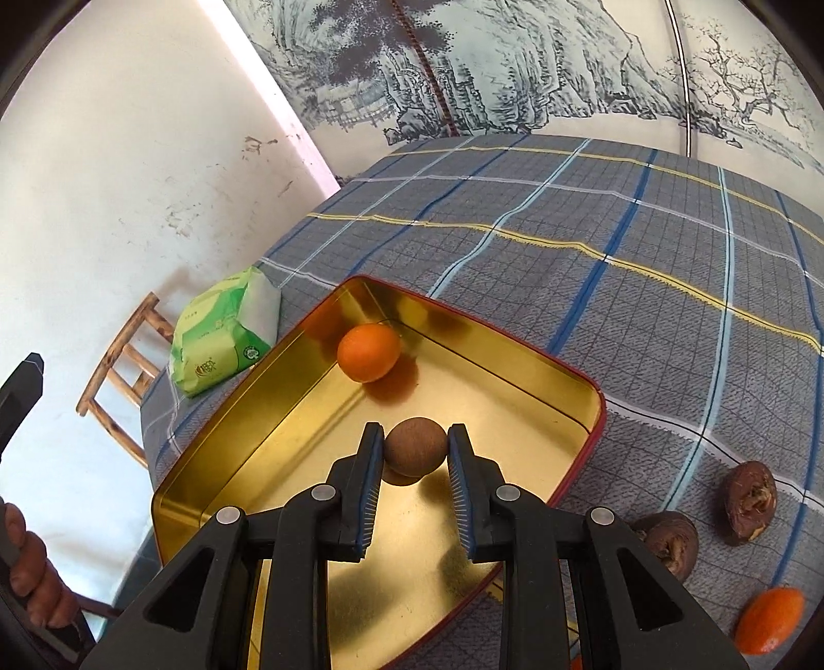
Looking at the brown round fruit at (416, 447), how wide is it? I'd put it at 0.024 meters.
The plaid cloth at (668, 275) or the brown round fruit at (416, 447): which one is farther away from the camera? The plaid cloth.
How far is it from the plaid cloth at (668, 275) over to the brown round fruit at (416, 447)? I'd say 0.214 meters.
